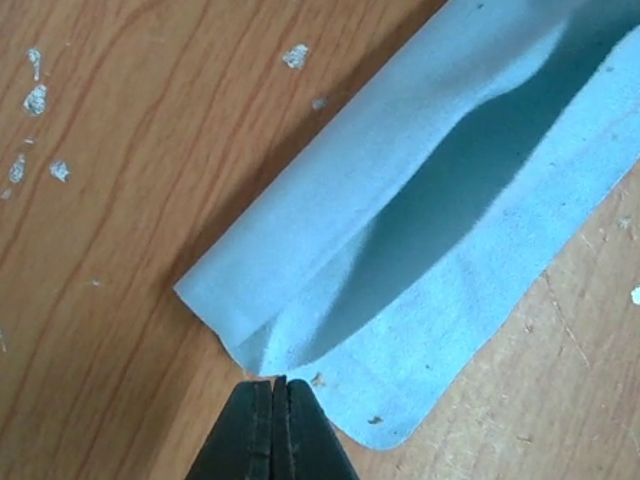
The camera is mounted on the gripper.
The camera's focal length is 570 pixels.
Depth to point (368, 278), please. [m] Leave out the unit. 0.124
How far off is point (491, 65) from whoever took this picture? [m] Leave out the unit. 0.123
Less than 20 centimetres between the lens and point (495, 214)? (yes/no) yes
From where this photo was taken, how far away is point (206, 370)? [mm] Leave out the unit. 126
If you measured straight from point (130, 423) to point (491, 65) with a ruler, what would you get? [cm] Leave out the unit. 11.1
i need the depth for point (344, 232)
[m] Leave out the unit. 0.120
